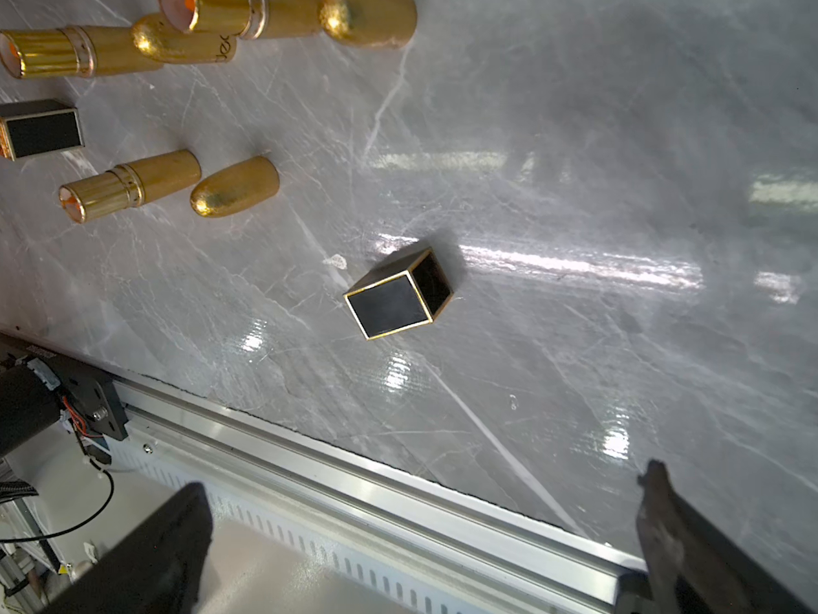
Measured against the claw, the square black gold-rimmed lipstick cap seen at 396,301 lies left.
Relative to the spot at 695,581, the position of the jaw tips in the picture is higher.
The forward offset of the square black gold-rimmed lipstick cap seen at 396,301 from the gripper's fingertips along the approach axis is 89 mm.
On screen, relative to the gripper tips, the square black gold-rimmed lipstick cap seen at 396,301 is higher.
